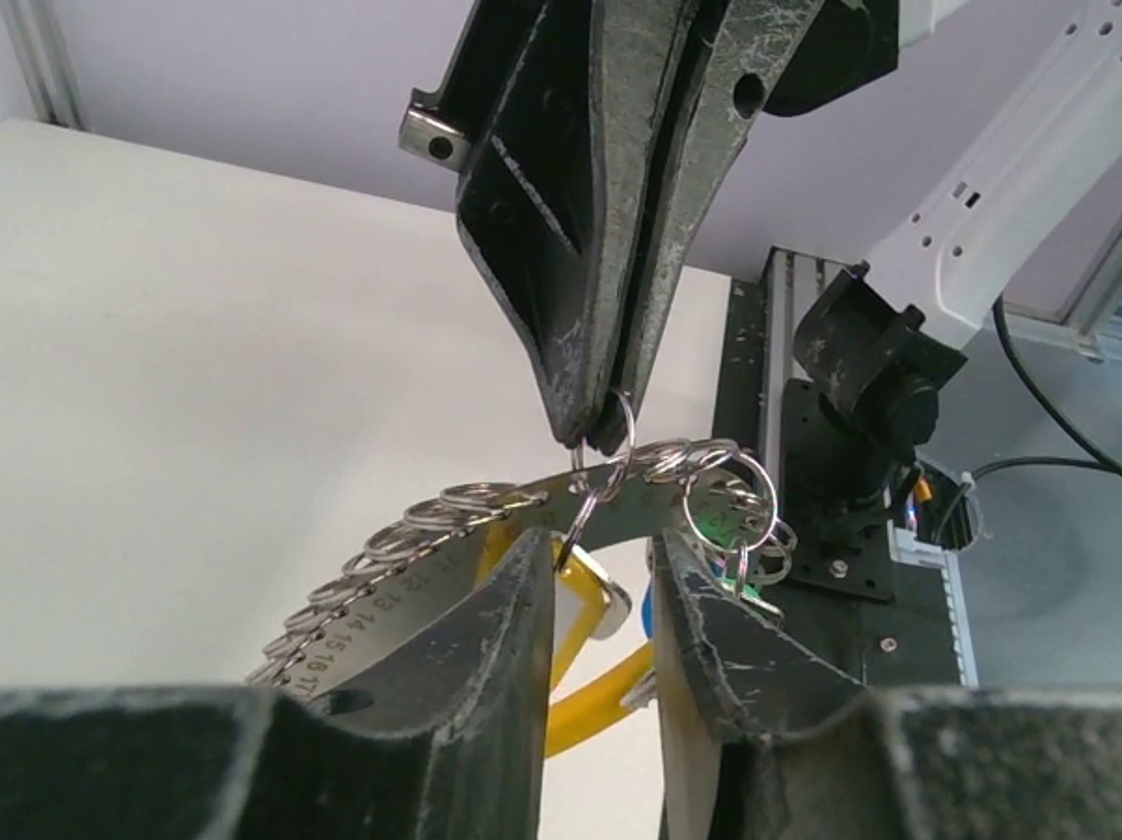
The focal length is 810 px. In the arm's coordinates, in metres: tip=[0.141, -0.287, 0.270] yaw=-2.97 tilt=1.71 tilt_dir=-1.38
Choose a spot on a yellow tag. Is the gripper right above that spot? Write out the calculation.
Yellow tag: at (582, 593)
Going straight down, the gripper lands at: (589, 606)
Error right in the picture: about -0.002 m
Error up in the picture: about 0.002 m
Picture right, in the arm's axes = (cos(yaw), sin(yaw)) = (cos(-2.97), sin(-2.97)) = (-0.985, -0.171)
Picture up, in the arm's axes = (-sin(yaw), cos(yaw)) = (0.171, -0.985)
Move = error right * picture right + error up * picture up = -0.002 * (-0.985, -0.171) + 0.002 * (0.171, -0.985) = (0.002, -0.002) m
New position = tip + move = (0.141, -0.287) + (0.002, -0.002) = (0.143, -0.289) m
Length of the move = sqrt(0.002^2 + (-0.002)^2) = 0.003 m
Lined up (within 0.02 m)? 0.003 < 0.02, so yes
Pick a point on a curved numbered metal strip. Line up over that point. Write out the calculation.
Curved numbered metal strip: at (409, 563)
Going straight down, the gripper lands at: (589, 606)
Error right in the picture: about -0.037 m
Error up in the picture: about 0.009 m
Picture right, in the arm's axes = (cos(yaw), sin(yaw)) = (cos(-2.97), sin(-2.97)) = (-0.985, -0.171)
Picture up, in the arm's axes = (-sin(yaw), cos(yaw)) = (0.171, -0.985)
Move = error right * picture right + error up * picture up = -0.037 * (-0.985, -0.171) + 0.009 * (0.171, -0.985) = (0.038, -0.003) m
New position = tip + move = (0.141, -0.287) + (0.038, -0.003) = (0.179, -0.290) m
Length of the move = sqrt(0.038^2 + (-0.003)^2) = 0.038 m
Lined up already (within 0.02 m)? 0.038 >= 0.02, so no
